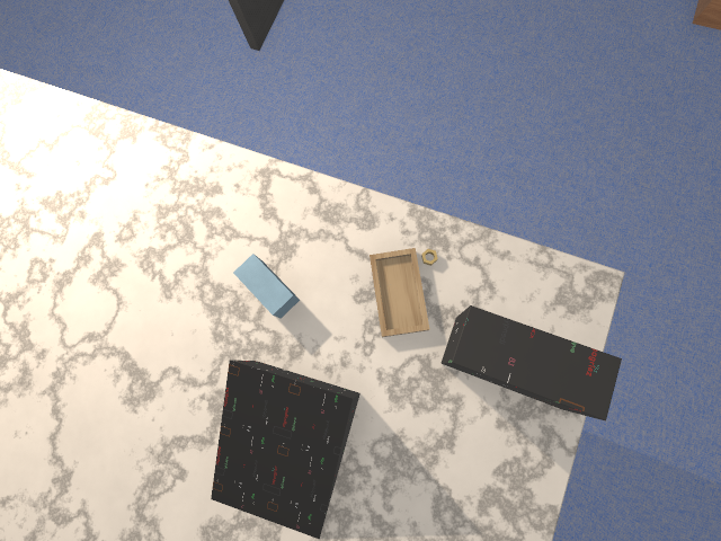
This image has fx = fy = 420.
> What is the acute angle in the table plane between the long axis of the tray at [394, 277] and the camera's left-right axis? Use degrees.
82
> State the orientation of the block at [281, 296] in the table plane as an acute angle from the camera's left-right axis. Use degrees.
45
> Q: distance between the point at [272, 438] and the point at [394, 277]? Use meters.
0.250
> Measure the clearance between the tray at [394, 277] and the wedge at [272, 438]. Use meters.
0.077
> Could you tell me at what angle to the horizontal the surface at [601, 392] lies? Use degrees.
0
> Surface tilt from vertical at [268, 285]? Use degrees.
90
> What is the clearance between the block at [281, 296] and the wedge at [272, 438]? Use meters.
0.063
